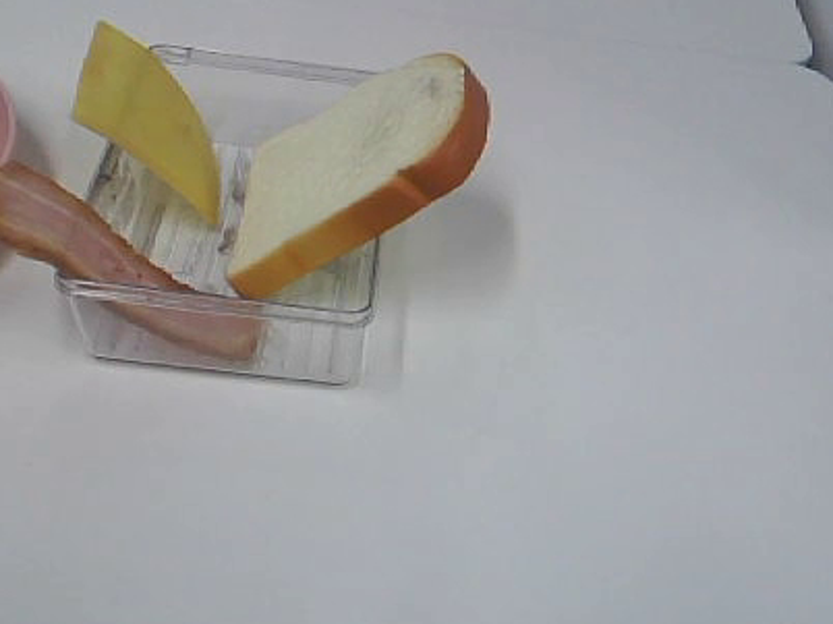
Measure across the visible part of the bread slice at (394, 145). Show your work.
Actual span ≈ 13.3 cm
Endpoints: (232, 244), (485, 90)
Span in pixels = √((485 - 232)² + (244 - 90)²) = 296 px
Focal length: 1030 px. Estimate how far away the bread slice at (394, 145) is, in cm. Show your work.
Depth = focal length × actual span / span in pixels = 1030 × 13.3 / 296 = 46.3 cm
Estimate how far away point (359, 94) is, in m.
0.493
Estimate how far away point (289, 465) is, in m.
0.430
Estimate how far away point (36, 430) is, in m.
0.431
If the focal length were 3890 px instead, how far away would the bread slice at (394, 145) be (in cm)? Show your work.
Depth = focal length × actual span / span in pixels = 3890 × 13.3 / 296 = 174.8 cm
